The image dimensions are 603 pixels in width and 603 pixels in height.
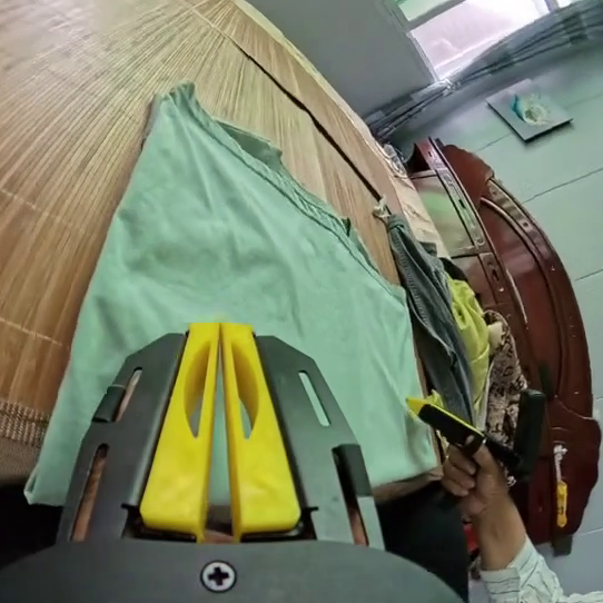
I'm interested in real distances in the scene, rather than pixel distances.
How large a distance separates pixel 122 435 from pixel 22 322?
11.6 centimetres

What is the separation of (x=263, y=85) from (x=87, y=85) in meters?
0.514

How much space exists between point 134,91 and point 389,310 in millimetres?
558

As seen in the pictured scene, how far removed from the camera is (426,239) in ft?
5.542

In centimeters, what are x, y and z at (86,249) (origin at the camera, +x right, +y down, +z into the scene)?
(-13.4, -3.7, 16.8)

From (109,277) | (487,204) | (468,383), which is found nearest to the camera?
(109,277)

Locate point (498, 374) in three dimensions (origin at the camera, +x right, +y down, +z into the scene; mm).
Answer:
(621, 200, 879)

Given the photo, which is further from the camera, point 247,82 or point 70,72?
point 247,82

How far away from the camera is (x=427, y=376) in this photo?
0.784 m

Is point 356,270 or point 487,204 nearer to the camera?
point 356,270

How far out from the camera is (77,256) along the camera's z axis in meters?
0.161

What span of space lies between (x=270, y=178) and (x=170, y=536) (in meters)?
0.422

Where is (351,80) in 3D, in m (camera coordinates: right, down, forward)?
(0.497, -1.771, 2.254)

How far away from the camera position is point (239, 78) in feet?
1.735

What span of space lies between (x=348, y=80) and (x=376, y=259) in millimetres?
2273

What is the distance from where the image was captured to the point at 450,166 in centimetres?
210.3

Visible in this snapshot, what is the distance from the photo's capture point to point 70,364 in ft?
0.396

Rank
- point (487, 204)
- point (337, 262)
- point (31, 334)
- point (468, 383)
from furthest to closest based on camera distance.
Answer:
point (487, 204), point (468, 383), point (337, 262), point (31, 334)

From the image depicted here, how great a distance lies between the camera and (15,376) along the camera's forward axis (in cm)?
10.8

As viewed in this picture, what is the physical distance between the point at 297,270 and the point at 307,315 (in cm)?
5.2

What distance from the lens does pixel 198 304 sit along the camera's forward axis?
0.215 m

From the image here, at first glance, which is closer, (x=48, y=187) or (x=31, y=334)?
(x=31, y=334)

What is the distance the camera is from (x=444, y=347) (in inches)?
29.87
